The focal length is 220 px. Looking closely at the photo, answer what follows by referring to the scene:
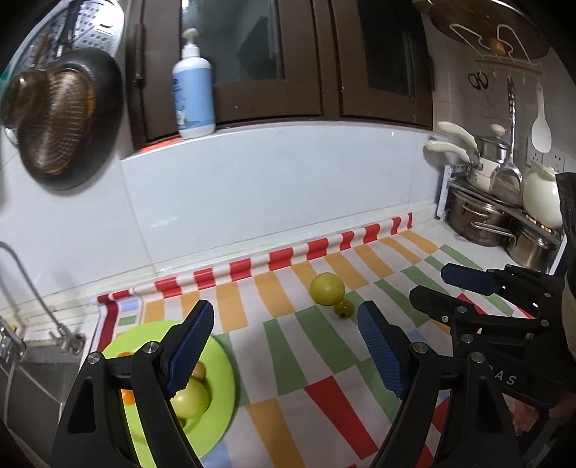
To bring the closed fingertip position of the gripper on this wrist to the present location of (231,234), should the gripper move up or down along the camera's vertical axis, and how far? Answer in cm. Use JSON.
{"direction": "up", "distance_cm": 5.3}

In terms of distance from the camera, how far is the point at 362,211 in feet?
1.50

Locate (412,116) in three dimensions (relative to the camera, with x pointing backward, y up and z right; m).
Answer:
(-0.457, 0.351, 0.347)

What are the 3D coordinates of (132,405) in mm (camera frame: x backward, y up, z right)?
(-168, -199, -189)

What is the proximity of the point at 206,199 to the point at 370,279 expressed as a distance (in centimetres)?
30.5

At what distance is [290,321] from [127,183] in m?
0.32

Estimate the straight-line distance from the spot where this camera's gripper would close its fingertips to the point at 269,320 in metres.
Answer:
0.19

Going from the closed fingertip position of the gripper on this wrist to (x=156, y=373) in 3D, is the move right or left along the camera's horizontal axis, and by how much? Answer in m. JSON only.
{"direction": "left", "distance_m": 0.047}

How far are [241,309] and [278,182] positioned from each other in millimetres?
213

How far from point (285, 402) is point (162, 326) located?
20.5cm

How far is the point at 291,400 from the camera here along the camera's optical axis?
0.20m

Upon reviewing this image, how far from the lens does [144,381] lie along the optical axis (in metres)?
0.05

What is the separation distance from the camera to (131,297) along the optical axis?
0.33 meters

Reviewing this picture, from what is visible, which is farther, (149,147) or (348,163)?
(348,163)

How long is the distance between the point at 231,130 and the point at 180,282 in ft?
0.87

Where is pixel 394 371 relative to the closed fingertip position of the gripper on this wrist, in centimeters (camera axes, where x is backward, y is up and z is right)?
(6.5, -1.3, 4.1)

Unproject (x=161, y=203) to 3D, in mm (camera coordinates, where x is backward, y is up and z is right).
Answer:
(-302, 64, -194)

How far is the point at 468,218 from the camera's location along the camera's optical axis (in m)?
0.41

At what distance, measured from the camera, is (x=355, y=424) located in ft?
0.54

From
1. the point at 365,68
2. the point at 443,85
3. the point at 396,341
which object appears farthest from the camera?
the point at 443,85

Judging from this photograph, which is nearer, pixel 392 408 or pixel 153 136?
pixel 392 408

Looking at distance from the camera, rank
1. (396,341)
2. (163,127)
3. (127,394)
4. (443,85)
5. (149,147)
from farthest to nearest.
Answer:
1. (443,85)
2. (163,127)
3. (149,147)
4. (127,394)
5. (396,341)

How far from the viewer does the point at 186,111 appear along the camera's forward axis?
25.8 cm

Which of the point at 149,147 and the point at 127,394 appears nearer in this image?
the point at 127,394

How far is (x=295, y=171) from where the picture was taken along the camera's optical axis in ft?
1.18

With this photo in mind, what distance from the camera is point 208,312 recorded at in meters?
0.11

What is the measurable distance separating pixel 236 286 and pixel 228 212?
5.00 inches
